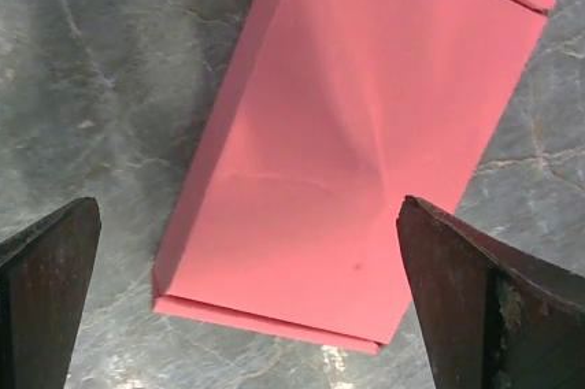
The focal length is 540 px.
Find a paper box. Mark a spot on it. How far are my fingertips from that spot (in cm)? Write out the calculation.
Where the fingertips would meet: at (247, 214), depth ≈ 14.9 cm
Paper box: at (387, 41), depth ≈ 14.8 cm
Forward = object depth − fingertip depth = 14.8 − 14.9 = -0.1 cm
Right of the fingertips ≈ 3.9 cm
Down from the fingertips ≈ -4.8 cm
Distance = √(forward² + right² + down²) = √((-0.1)² + 3.9² + (-4.8)²) = 6.2 cm
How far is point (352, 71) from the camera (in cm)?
14.8
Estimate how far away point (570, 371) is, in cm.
7.2
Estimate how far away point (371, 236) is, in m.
0.167
